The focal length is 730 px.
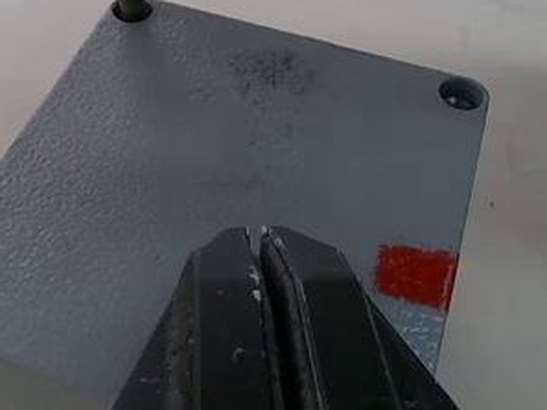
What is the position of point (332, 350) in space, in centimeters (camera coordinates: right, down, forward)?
(0.5, 1.4, 7.0)

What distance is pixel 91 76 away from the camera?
12.4cm

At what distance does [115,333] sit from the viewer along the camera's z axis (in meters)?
0.096

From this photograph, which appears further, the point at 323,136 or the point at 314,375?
the point at 323,136

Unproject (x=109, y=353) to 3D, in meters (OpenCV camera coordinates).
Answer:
(-0.022, 0.019, 0.094)

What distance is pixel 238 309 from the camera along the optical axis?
0.248 ft

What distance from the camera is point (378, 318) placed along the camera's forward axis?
0.076 m

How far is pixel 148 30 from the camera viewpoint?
5.19 inches

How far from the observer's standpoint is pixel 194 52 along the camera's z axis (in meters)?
0.129

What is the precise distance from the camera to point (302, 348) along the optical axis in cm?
7.1

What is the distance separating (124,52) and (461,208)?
63 mm

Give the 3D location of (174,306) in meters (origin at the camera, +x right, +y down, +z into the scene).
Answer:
(-0.011, 0.011, 0.082)

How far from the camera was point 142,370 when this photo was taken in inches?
2.80

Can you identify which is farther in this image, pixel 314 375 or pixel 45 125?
pixel 45 125

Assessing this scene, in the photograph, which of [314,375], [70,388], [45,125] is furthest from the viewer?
[45,125]

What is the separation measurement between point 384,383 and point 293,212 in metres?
0.047

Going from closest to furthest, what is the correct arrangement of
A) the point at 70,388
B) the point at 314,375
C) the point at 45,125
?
the point at 314,375 → the point at 70,388 → the point at 45,125

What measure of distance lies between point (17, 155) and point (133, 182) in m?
0.019

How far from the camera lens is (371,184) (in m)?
0.116

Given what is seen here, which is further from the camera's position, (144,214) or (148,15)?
(148,15)

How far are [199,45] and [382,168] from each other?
4.0cm
